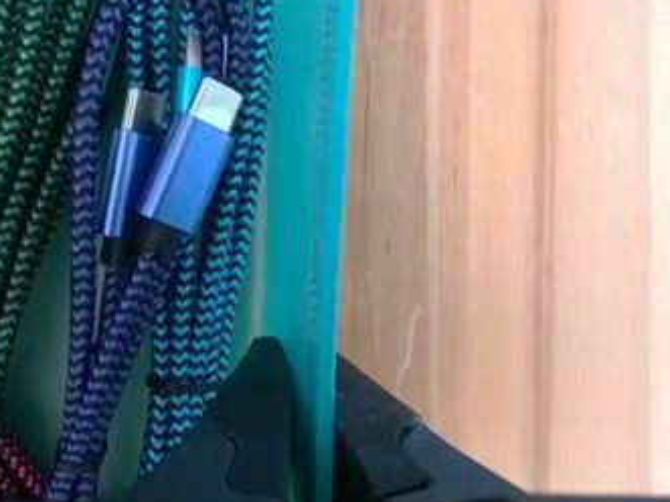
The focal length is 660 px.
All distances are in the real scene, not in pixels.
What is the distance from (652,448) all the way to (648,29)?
0.095 meters

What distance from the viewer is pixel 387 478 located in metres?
0.065

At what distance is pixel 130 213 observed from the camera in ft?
0.350

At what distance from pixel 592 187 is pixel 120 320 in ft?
0.359

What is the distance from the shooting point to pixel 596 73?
6.20 inches

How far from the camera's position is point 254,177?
0.382ft

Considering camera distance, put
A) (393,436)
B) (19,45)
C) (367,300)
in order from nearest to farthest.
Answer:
(393,436), (19,45), (367,300)

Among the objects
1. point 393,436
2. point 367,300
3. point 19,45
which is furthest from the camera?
point 367,300

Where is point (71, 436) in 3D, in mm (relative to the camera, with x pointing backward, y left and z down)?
(-108, 46, 32)

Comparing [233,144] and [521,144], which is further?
[521,144]

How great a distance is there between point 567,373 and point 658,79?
6.9 cm

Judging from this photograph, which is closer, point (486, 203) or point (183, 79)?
point (183, 79)

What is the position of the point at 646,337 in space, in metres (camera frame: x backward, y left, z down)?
(-0.161, -0.070, 0.020)

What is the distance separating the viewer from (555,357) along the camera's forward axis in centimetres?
15.8

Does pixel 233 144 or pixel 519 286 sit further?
pixel 519 286

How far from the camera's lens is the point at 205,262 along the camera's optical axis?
11.3 centimetres

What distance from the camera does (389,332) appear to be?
152 mm

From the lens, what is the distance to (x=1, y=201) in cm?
10.9

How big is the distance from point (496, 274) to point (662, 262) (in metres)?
0.038

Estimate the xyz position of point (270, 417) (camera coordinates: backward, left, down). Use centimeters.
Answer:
(-7.5, 0.8, 1.9)

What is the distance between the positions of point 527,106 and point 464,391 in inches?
2.59

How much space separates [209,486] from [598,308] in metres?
0.122

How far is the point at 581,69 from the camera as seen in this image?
0.157 metres
